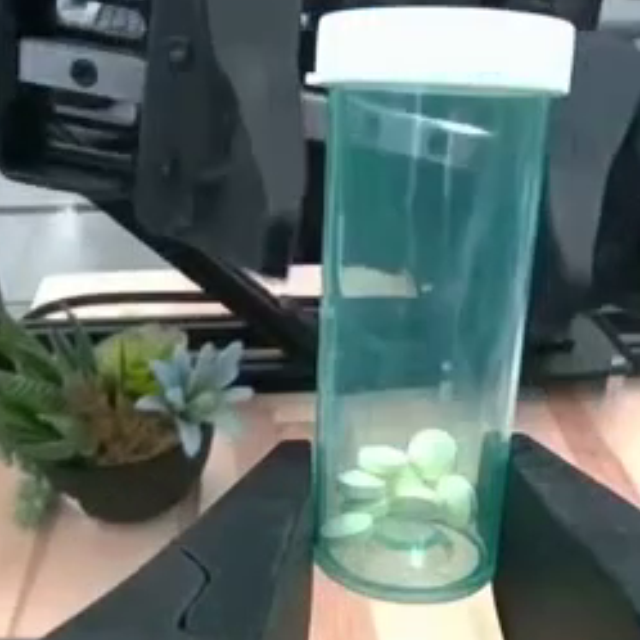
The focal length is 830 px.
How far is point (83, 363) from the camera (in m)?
0.404
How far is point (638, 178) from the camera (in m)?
0.172
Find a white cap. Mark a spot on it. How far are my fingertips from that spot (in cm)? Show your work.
Where the fingertips would meet: at (396, 474), depth ≈ 10.9 cm
White cap: at (443, 50), depth ≈ 8.3 cm
Forward = object depth - fingertip depth = 8.3 - 10.9 = -2.6 cm
Right of the fingertips ≈ 0.2 cm
Down from the fingertips ≈ -4.7 cm
Straight-line distance = √(forward² + right² + down²) = √((-2.6)² + 0.2² + (-4.7)²) = 5.4 cm
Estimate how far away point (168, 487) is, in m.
0.437
